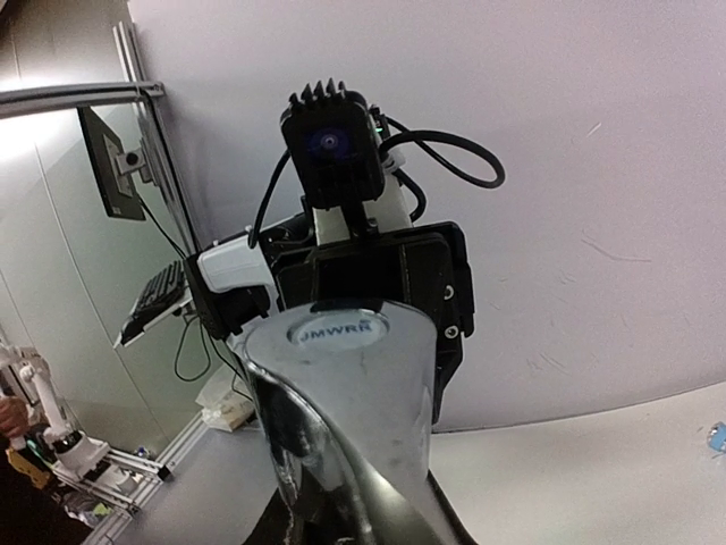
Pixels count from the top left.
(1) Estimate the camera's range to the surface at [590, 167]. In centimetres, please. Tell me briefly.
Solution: Around 45.2cm.
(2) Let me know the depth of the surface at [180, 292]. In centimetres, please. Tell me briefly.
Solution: Roughly 70.7cm from the viewpoint.
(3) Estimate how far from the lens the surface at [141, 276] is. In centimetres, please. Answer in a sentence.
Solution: Its depth is about 132.0cm.
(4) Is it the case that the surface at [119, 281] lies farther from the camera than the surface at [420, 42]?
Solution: yes
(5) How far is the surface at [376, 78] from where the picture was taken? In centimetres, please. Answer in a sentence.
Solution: The camera is 49.9cm from the surface at [376, 78].
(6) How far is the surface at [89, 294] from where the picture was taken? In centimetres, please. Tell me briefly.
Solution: Around 149.9cm.
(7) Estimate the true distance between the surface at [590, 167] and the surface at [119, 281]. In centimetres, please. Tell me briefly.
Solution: About 157.8cm, straight-line.
